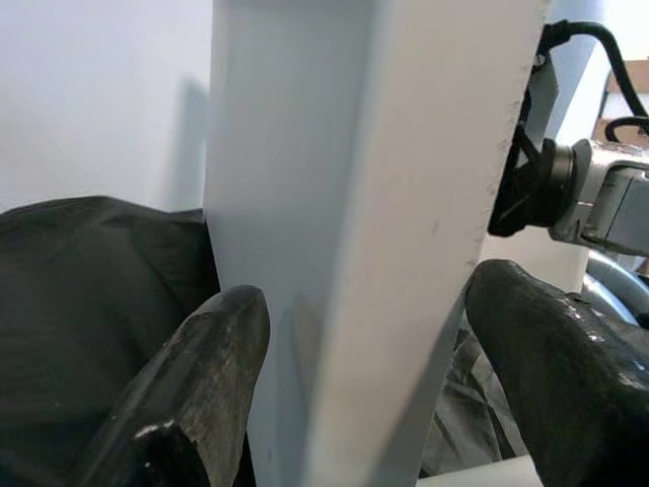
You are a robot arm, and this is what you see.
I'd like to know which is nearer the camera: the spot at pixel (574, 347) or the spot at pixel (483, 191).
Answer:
The spot at pixel (574, 347)
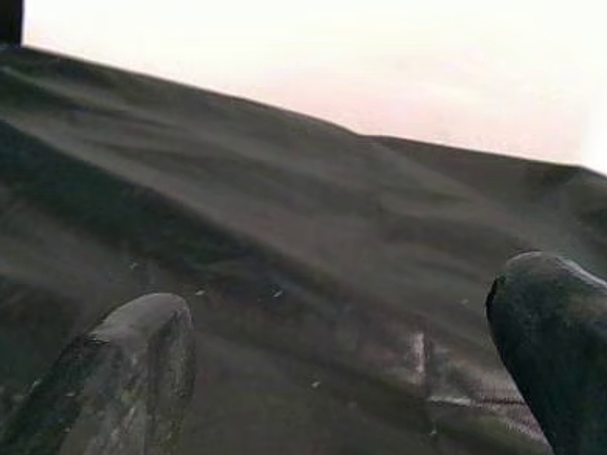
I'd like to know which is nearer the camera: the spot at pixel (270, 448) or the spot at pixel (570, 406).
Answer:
The spot at pixel (570, 406)
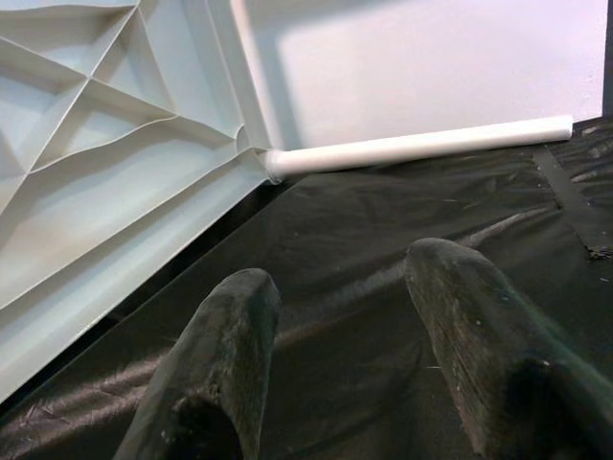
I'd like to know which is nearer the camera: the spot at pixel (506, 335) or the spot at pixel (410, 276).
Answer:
The spot at pixel (506, 335)
